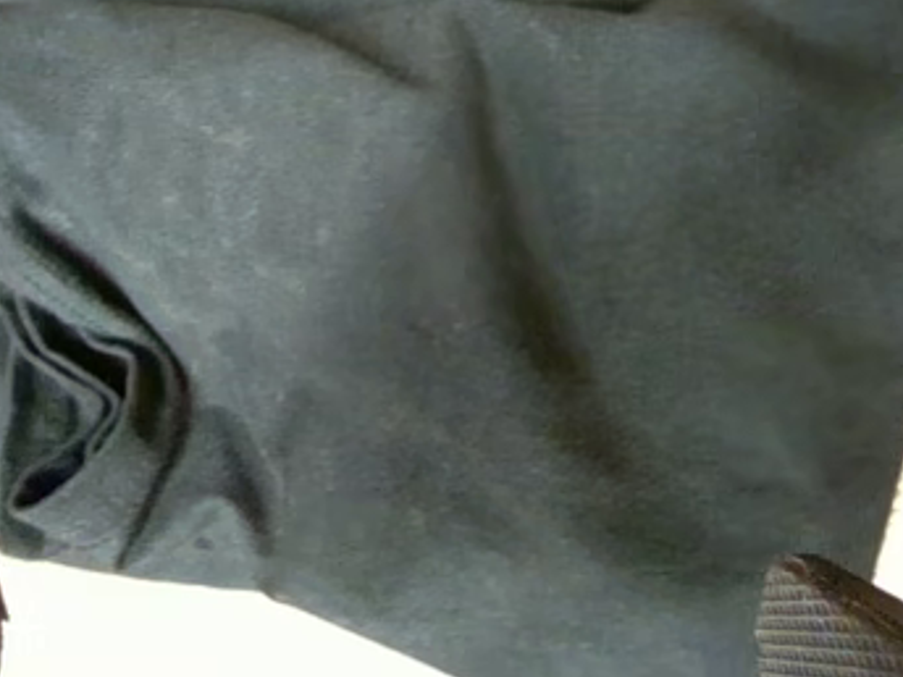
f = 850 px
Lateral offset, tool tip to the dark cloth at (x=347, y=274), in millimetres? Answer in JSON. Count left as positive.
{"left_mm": 7}
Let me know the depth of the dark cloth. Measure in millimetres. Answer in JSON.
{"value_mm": 193}
